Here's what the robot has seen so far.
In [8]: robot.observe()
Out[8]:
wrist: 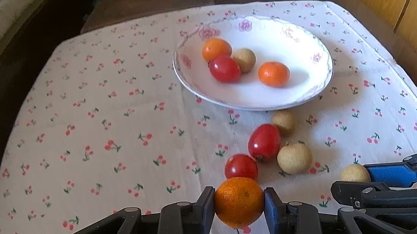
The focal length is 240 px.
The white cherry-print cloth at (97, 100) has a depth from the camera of 26.1 centimetres.
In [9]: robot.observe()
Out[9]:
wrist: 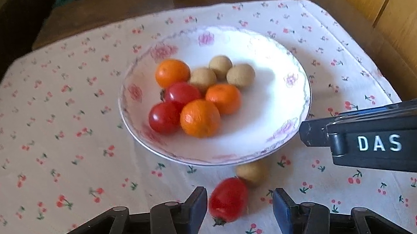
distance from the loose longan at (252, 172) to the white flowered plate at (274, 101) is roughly 8.9 centimetres
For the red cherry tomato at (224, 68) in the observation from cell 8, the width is 3.0 centimetres.
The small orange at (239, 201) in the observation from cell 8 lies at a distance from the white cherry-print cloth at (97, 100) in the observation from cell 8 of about 23.3 centimetres.
